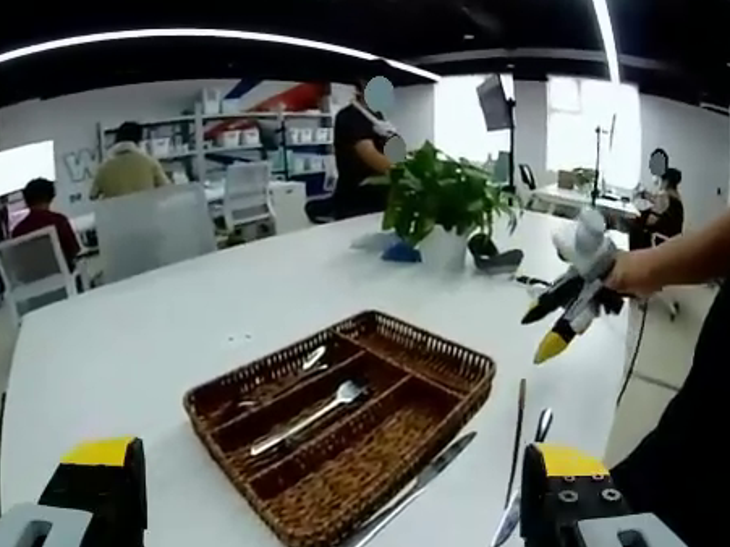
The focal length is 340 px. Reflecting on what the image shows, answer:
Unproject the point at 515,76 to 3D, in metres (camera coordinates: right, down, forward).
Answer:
(2.605, -3.326, 4.712)

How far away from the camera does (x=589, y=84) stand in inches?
151.28

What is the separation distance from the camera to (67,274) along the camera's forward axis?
137.7cm

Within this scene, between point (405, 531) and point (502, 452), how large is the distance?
15.7 centimetres

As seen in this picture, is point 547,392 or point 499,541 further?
point 547,392

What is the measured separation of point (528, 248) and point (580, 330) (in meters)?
0.862

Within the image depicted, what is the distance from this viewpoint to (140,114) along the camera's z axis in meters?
3.979

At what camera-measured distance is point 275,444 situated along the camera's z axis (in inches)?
13.91

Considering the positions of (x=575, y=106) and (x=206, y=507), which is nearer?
(x=206, y=507)

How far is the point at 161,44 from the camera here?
3368mm

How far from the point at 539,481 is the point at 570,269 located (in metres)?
0.446

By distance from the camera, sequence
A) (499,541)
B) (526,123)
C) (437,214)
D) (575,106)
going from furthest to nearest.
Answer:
1. (526,123)
2. (575,106)
3. (437,214)
4. (499,541)

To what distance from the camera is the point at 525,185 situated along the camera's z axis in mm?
3372

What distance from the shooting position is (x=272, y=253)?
1093mm

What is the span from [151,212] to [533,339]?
4.045ft

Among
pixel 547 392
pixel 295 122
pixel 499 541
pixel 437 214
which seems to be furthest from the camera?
pixel 295 122

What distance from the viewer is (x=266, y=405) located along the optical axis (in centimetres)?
37.2

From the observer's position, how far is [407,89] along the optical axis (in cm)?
597.7

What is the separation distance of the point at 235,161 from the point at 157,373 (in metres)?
5.247

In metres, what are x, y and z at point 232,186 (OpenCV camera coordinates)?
(-1.094, -0.729, 2.635)

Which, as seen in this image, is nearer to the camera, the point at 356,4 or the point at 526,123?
the point at 356,4

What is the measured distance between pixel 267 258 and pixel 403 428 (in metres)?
0.773

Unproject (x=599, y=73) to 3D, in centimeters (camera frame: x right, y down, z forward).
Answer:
(361.3, -302.4, 360.9)
